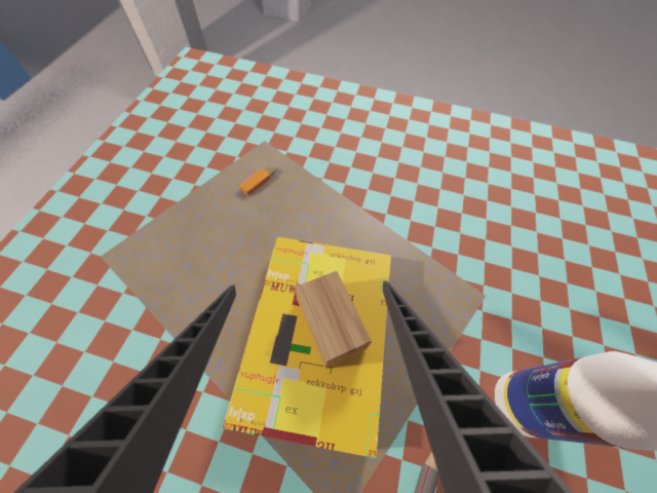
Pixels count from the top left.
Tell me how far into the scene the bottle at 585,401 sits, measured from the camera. 18.5 centimeters
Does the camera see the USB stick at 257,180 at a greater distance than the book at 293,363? yes
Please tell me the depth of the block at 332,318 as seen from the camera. 24.4 centimeters
